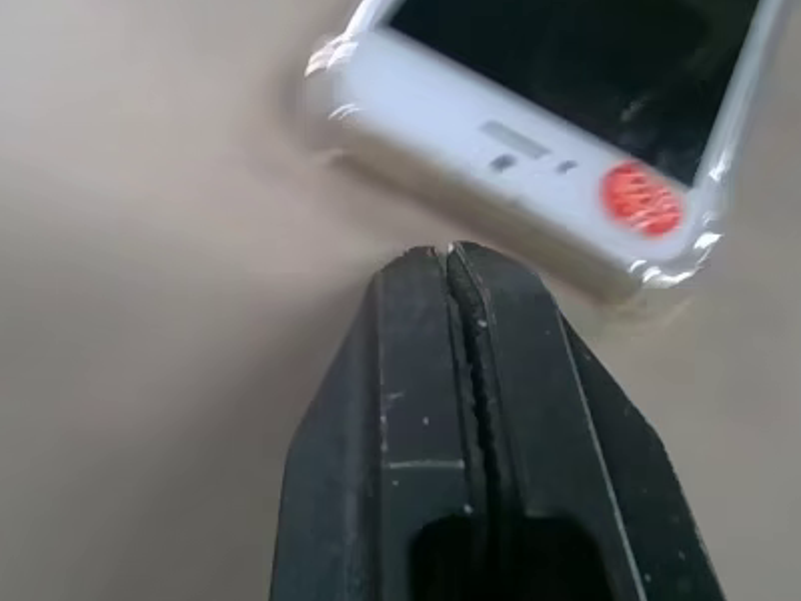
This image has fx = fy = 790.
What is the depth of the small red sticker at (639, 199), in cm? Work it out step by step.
Actual span ≈ 1.2 cm
Edges: (601, 180), (682, 221)
Span in the image = √((682 − 601)² + (221 − 180)²) = 91 px
Distance = focal length × actual span ÷ span in the image = 790 × 1.2 ÷ 91 = 10.4 cm
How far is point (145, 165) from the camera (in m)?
0.106
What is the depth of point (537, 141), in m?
0.111
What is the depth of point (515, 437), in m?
0.061
